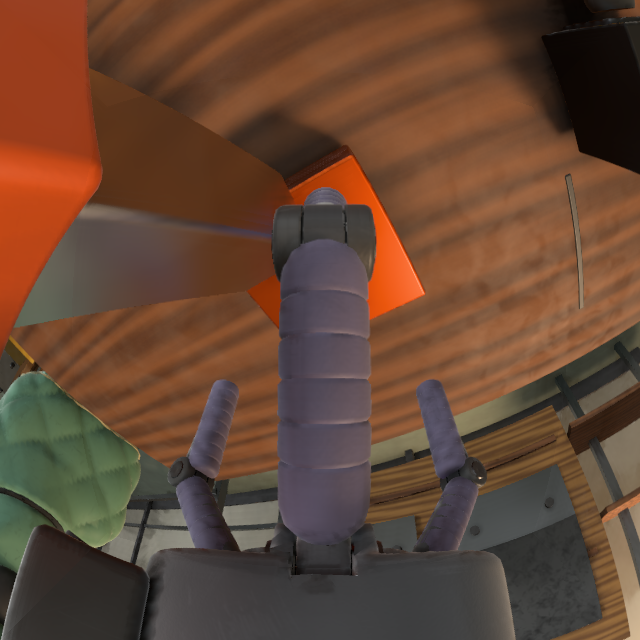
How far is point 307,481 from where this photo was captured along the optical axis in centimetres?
3.7

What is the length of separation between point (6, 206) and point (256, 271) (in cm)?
8.6

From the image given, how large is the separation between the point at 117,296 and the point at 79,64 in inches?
1.92

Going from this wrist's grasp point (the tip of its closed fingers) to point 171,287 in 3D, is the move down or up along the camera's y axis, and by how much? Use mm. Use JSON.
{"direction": "up", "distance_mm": 17}

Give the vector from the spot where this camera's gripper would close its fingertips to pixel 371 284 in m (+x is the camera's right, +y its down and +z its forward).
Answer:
(0.026, -0.029, 0.041)

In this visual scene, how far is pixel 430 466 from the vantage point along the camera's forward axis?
149.8 centimetres

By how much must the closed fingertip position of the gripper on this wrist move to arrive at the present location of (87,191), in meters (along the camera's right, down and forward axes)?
(-0.019, -0.018, -0.116)

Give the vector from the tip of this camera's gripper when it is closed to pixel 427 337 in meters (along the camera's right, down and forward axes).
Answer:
(0.096, 0.006, 0.146)

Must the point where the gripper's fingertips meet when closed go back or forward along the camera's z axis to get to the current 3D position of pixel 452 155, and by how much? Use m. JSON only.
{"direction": "forward", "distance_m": 0.050}

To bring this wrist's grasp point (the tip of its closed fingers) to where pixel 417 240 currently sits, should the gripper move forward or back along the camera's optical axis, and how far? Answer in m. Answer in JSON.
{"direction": "forward", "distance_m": 0.091}

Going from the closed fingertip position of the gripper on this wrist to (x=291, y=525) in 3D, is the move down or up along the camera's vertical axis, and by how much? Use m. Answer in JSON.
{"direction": "down", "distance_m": 0.019}

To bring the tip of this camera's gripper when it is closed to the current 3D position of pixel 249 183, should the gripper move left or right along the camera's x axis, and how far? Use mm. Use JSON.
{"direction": "left", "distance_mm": 22}

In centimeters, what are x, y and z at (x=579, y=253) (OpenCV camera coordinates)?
(23.7, -6.1, 21.5)

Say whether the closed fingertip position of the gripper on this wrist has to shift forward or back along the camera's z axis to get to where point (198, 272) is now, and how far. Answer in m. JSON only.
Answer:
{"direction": "back", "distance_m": 0.063}

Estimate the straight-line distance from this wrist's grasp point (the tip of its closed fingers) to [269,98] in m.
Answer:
0.16

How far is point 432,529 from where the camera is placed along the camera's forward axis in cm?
8.1

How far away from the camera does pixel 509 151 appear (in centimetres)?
17.5

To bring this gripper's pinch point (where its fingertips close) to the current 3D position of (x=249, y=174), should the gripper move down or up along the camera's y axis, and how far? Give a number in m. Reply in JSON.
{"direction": "up", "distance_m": 0.050}

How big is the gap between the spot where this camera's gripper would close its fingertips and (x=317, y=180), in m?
0.08

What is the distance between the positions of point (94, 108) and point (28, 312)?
3.5 centimetres
